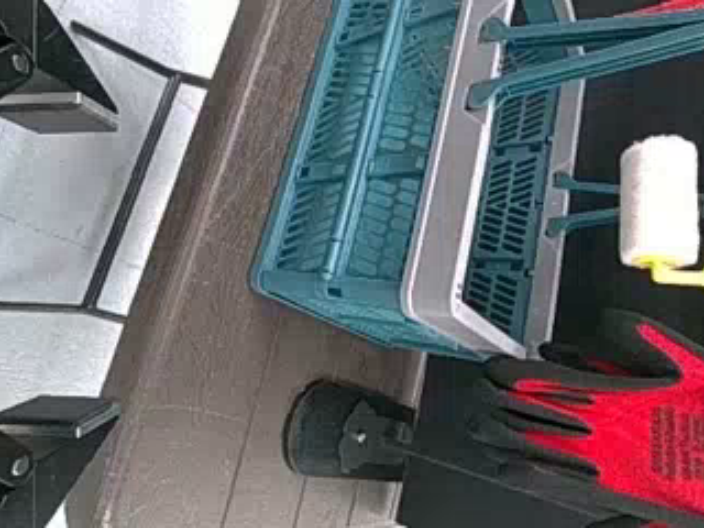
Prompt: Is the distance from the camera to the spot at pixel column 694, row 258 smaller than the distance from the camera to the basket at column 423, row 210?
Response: No

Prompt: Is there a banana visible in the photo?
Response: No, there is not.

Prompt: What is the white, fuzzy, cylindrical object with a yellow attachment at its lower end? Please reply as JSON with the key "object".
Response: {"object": "paint roller"}

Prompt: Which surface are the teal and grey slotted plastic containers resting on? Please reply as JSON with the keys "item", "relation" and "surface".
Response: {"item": "teal and grey plastic containers", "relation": "on", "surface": "brown wood-look surface"}

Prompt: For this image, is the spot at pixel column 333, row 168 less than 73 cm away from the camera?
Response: Yes

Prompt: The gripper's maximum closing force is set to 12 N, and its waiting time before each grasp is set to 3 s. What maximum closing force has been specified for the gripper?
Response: 12 N

